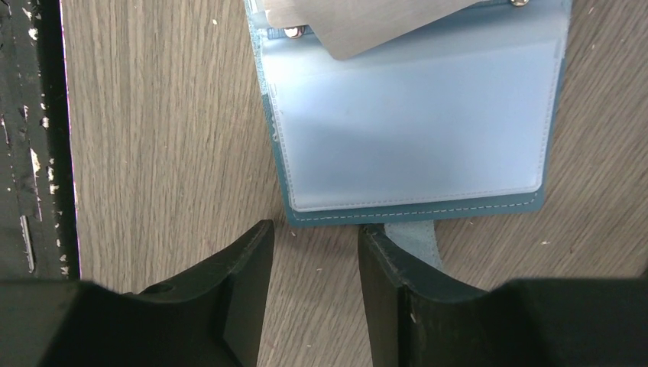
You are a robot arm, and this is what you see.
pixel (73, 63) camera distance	5 inches
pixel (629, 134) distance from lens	5 inches
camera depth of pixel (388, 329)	3 inches
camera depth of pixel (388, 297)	3 inches
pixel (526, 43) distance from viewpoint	4 inches
